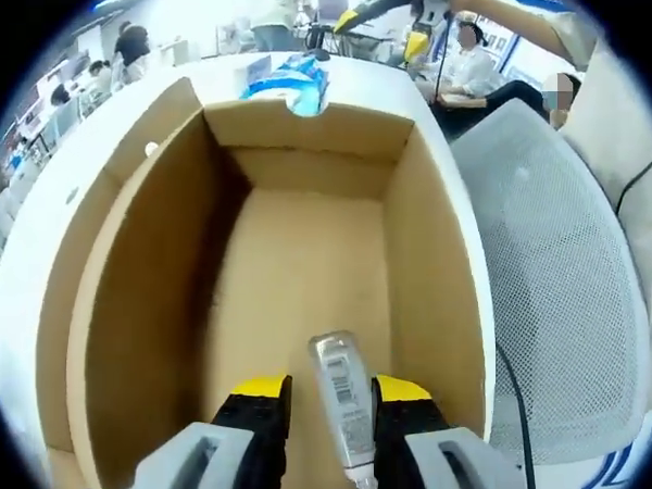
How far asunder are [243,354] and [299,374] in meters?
0.038

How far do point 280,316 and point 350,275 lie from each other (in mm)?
59

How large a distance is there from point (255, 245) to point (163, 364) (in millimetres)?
110

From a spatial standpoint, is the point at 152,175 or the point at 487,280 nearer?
the point at 152,175

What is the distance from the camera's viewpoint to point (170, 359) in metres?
0.103

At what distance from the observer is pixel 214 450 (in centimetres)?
4.1

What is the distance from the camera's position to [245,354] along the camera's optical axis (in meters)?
0.130

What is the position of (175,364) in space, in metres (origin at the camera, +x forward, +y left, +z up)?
(0.107, 0.097, -0.072)

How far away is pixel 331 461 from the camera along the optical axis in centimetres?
9.7

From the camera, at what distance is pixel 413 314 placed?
12.3 cm

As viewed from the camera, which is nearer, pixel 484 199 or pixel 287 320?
pixel 287 320

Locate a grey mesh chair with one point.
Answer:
[562,291]

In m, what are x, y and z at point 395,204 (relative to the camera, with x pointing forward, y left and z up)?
(0.172, -0.054, 0.032)

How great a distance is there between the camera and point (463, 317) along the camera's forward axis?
0.253 feet

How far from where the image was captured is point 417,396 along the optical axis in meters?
0.075

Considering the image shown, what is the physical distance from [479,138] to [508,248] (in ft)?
0.579

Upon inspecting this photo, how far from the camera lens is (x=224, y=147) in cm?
15.3

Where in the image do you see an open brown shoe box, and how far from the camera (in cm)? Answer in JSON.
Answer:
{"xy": [299, 261], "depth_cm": 16.8}

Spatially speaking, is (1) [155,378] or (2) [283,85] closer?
(1) [155,378]

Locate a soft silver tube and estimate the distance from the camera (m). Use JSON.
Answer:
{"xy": [341, 406], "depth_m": 0.090}
